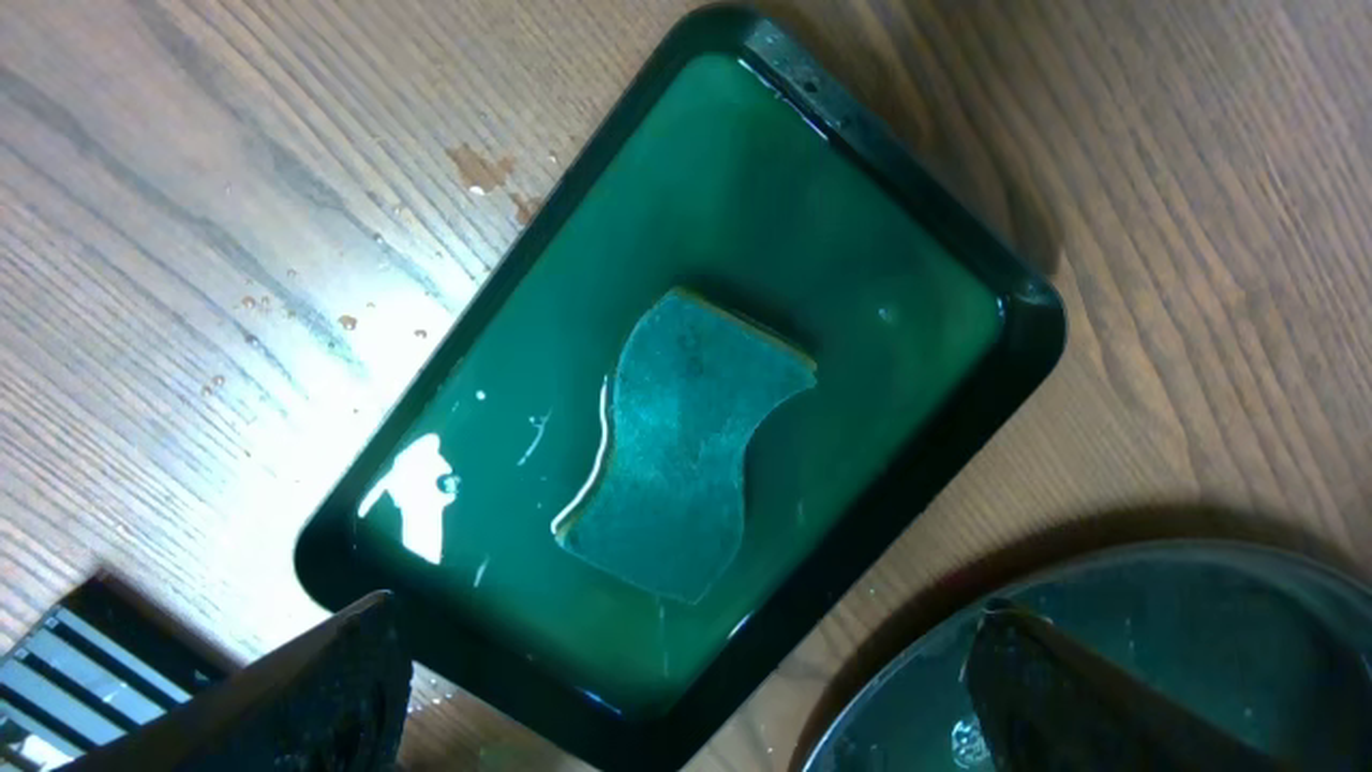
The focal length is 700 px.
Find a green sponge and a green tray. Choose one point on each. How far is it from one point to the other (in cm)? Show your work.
Green sponge: at (708, 374), depth ≈ 26.7 cm
Green tray: at (740, 194), depth ≈ 27.7 cm
Gap in the image plane ≈ 7.3 cm
Depth gap = 27.7 - 26.7 = 1.0 cm
Straight-line distance = √(gap in the image plane² + depth gap²) = √(7.3² + 1.0²) = 7.4 cm
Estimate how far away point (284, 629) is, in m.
0.32
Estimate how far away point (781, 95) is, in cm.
26.8
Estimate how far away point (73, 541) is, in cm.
29.6
